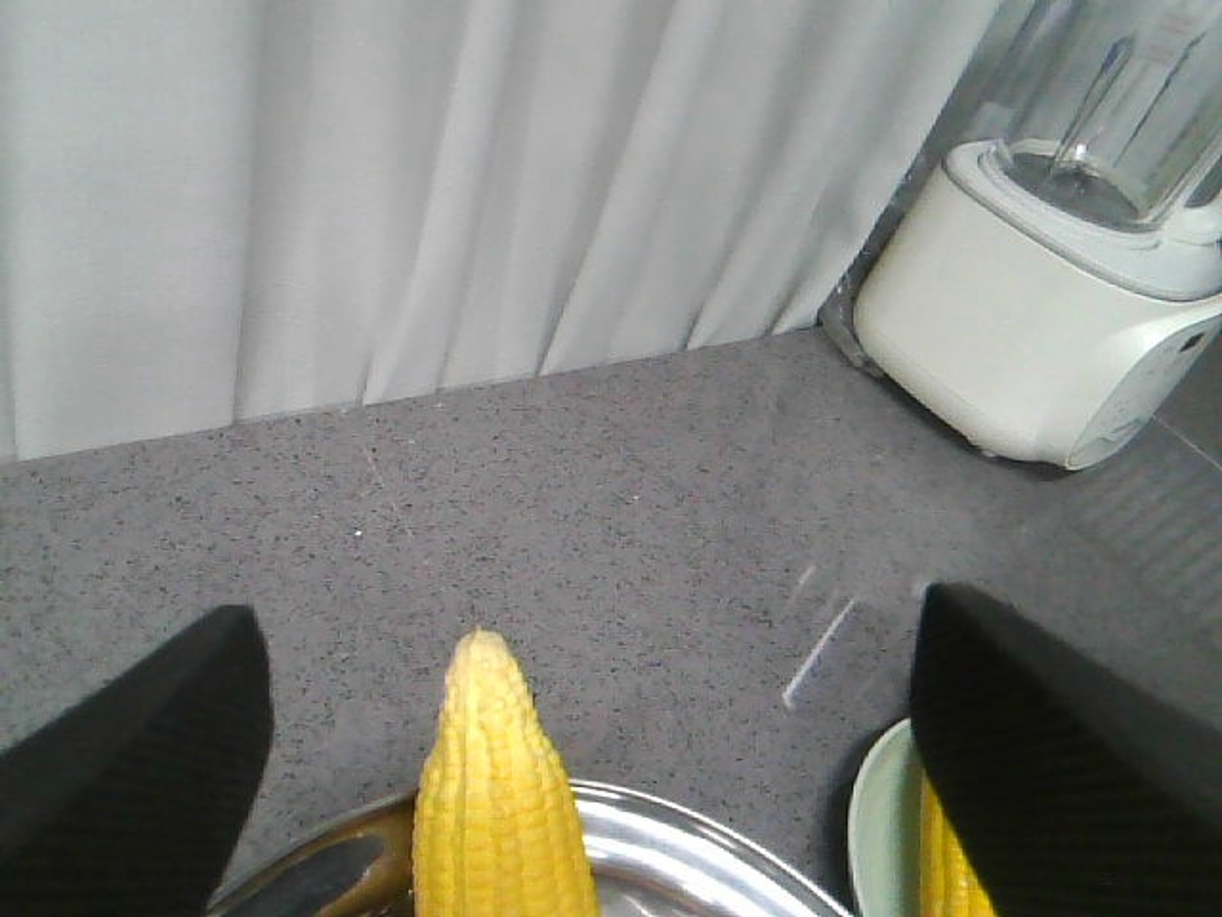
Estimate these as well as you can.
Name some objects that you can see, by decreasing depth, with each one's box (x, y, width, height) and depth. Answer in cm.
white blender: [853, 0, 369, 468], 60.8 cm
light green plate: [848, 720, 74, 197], 42.9 cm
white curtain: [0, 0, 997, 457], 41.3 cm
yellow corn cob: [920, 778, 75, 139], 38.2 cm
silver metal bowl: [208, 781, 642, 136], 27.1 cm
yellow corn cob: [412, 630, 188, 287], 22.4 cm

